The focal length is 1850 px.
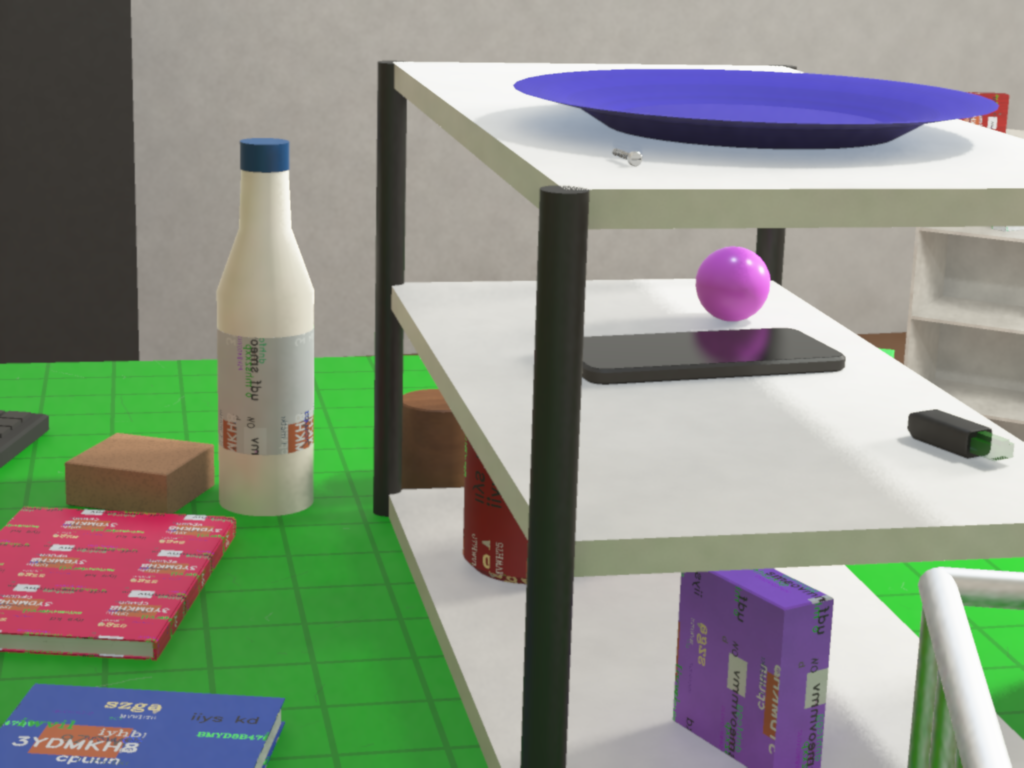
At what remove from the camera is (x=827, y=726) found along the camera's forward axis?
85.9 centimetres

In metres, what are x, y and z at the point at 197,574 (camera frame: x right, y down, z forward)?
(-0.175, 0.106, 1.032)

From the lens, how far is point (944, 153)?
78.5 cm

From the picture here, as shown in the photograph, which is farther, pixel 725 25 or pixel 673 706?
pixel 725 25

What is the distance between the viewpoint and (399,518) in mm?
1120

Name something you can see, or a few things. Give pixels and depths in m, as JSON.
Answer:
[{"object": "box", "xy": [754, 665], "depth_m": 0.803}]

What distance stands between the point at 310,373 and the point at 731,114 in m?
0.393

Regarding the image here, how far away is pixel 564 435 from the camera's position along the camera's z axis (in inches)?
26.72

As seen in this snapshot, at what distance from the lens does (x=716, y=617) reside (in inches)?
32.35

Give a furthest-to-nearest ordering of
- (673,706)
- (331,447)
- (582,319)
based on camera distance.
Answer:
(331,447), (673,706), (582,319)

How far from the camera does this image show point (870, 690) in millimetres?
899

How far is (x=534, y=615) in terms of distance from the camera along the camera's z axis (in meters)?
0.699

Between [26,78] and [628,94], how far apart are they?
3.030 meters

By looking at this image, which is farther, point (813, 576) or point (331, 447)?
point (331, 447)

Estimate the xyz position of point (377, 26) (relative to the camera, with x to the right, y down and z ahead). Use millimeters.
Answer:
(-310, -823, 4267)

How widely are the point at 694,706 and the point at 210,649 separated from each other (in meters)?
0.266

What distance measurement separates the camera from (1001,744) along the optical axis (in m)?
0.470

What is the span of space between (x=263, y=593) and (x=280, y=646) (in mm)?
75
